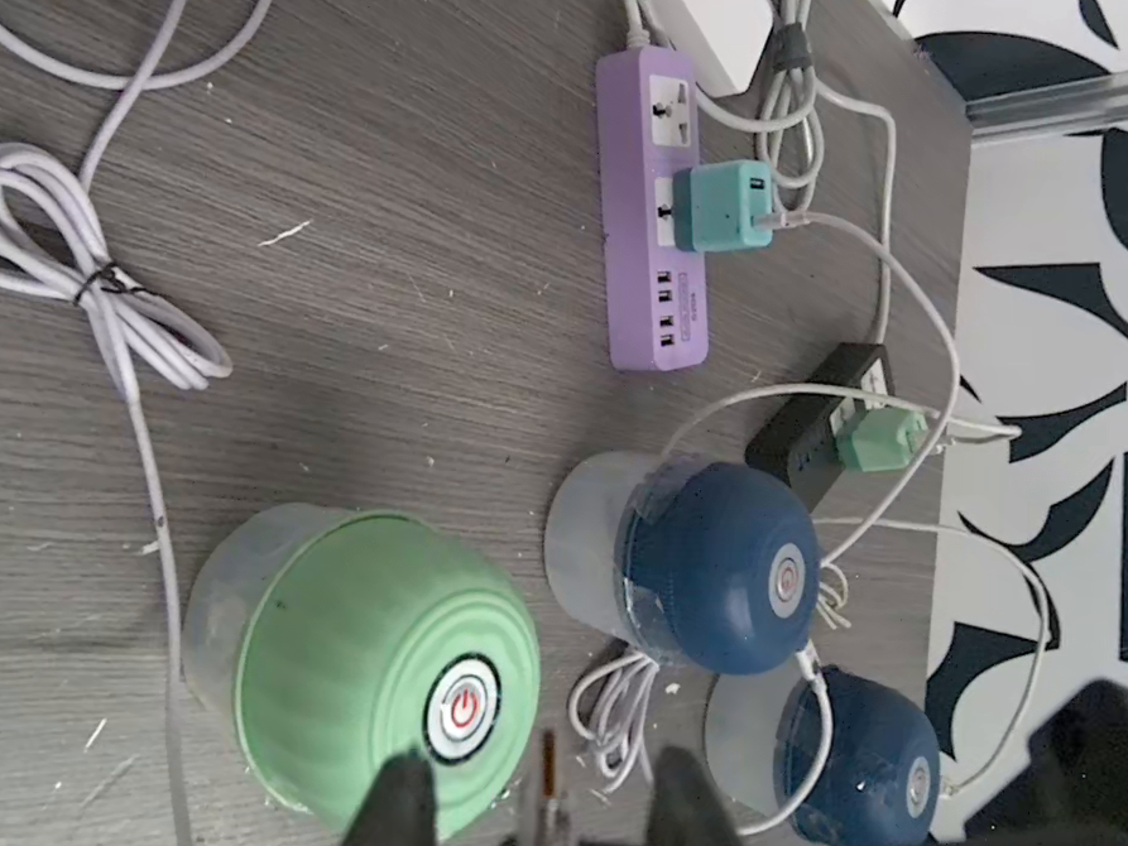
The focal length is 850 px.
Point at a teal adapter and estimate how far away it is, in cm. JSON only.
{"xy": [724, 210], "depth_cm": 42.0}
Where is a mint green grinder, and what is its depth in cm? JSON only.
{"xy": [363, 630], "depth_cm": 22.7}
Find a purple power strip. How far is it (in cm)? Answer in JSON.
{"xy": [641, 78], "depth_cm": 43.0}
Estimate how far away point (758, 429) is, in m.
0.557
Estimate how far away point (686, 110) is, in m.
0.454
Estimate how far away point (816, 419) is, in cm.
55.8
